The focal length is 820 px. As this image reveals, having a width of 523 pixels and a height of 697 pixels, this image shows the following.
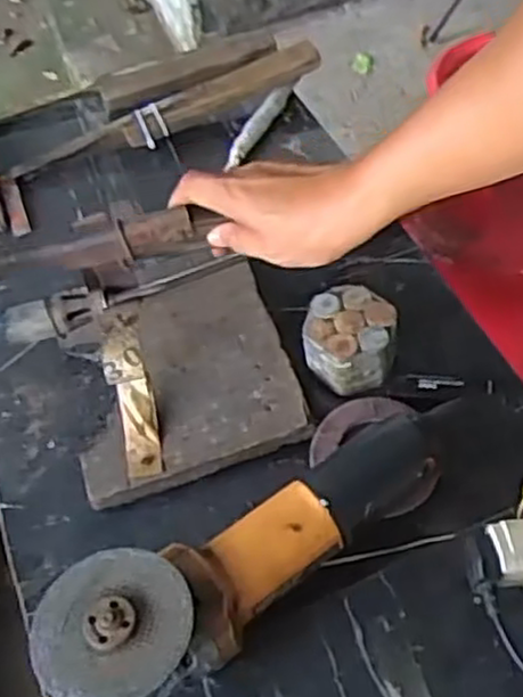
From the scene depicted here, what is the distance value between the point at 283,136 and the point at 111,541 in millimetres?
467

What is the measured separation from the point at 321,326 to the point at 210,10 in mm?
1634

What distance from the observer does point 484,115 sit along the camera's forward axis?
1.453 ft

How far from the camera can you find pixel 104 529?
61.7 centimetres

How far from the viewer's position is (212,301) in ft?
2.352

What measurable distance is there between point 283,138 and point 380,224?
0.381 m

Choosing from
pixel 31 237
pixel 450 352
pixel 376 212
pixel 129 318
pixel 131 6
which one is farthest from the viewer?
pixel 131 6

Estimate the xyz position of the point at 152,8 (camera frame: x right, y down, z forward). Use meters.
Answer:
(-0.314, -0.983, 2.406)

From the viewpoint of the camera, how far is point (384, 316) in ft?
2.114

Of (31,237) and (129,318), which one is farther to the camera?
(31,237)

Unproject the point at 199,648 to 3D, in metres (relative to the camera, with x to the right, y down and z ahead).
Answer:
(-0.036, 0.180, 0.496)

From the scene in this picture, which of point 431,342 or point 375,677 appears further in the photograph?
point 431,342

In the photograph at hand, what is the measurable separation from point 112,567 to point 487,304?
642mm

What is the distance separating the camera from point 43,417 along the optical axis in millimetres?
691

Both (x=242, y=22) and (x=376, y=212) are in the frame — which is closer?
(x=376, y=212)

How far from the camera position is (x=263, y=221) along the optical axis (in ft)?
1.772

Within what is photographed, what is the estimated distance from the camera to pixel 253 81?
0.877 meters

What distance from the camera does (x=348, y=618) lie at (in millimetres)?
551

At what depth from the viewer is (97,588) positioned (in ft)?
1.618

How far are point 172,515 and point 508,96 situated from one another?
37.9cm

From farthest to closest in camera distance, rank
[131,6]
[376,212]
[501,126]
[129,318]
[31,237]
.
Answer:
[131,6], [31,237], [129,318], [376,212], [501,126]

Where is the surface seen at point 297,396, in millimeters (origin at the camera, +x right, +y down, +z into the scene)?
(29, 38, 646)

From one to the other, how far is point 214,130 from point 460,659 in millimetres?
608
